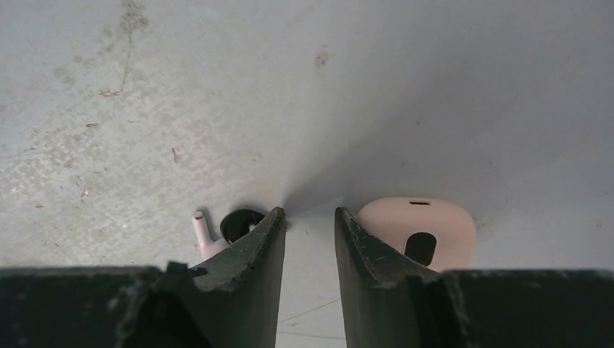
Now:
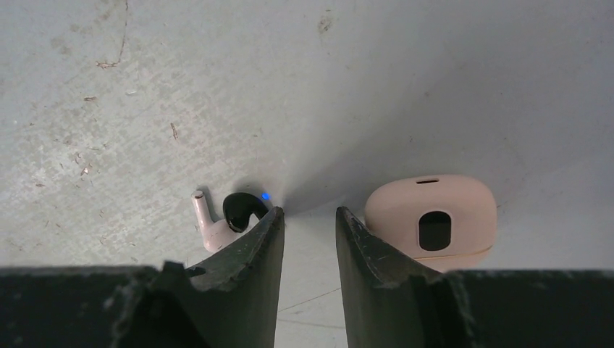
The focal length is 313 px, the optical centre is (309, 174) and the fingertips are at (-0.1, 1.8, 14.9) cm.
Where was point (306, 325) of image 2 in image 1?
[303, 336]
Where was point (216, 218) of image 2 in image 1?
[216, 237]
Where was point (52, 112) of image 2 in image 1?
[53, 137]
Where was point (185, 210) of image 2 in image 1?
[185, 229]
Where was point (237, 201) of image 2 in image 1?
[236, 216]
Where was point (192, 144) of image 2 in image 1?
[193, 168]
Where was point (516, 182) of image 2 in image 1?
[500, 203]
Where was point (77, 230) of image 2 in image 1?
[76, 249]
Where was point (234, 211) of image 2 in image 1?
[233, 229]
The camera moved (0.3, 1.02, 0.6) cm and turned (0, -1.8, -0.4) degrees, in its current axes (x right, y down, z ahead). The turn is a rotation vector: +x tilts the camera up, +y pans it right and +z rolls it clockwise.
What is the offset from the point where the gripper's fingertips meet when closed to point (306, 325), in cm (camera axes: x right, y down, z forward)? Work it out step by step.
In image 1: (303, 336)
Lens distortion: small
With the camera's turn undone = (303, 336) rotated by (0, 1.8, 0.4) degrees = (312, 336)
Parallax in y = 336 - 325 = 11 px
Pixels from centre = 336 - 174 = 162 px
Depth = (focal length * move down - pixels from centre * move ahead) / parallax = (313 * 1.02 - 162 * 0.6) / 11 = (319.26 - 97.2) / 11 = 222.06 / 11 = 20.2 cm
Right of the camera = (x - centre x) * depth / focal length = (306 - 309) * 20.2 / 313 = -0.2 cm
Down from the camera = (y - centre y) * depth / focal length = (325 - 174) * 20.2 / 313 = 9.7 cm
Offset = (right, down, depth) - fingertips = (-0.2, 9.7, 20.2) - (-0.1, 1.8, 14.9) = (-0.1, 7.9, 5.3) cm
Between the fingers? no
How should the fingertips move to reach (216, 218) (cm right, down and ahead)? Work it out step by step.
In image 1: (216, 237)
Lens distortion: small
With the camera's turn undone = (216, 237) rotated by (0, 1.8, 0.4) degrees = (226, 236)
Parallax in y = 236 - 218 = 18 px
Pixels from centre = 236 - 174 = 62 px
Depth = (focal length * move down - pixels from centre * move ahead) / parallax = (313 * 1.02 - 62 * 0.6) / 18 = (319.26 - 37.2) / 18 = 282.06 / 18 = 15.7 cm
Right of the camera = (x - centre x) * depth / focal length = (216 - 309) * 15.7 / 313 = -4.7 cm
Down from the camera = (y - centre y) * depth / focal length = (218 - 174) * 15.7 / 313 = 2.2 cm
Offset = (right, down, depth) - fingertips = (-4.7, 2.2, 15.7) - (-0.1, 1.8, 14.9) = (-4.6, 0.4, 0.8) cm
Between the fingers? maybe
